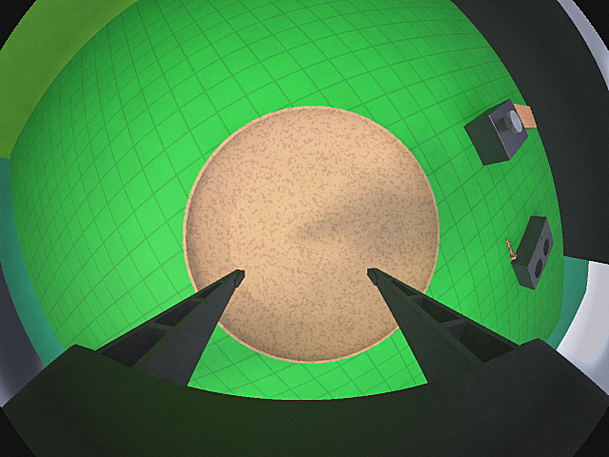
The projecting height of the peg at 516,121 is 0.008 m.
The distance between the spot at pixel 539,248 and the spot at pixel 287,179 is 0.383 m.
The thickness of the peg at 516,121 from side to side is 0.029 m.
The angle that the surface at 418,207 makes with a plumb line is 58 degrees.
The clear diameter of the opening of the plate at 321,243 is 0.231 m.
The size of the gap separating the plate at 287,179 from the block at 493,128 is 0.121 m.
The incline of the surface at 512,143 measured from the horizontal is 0 degrees.
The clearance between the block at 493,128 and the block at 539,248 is 0.135 m.
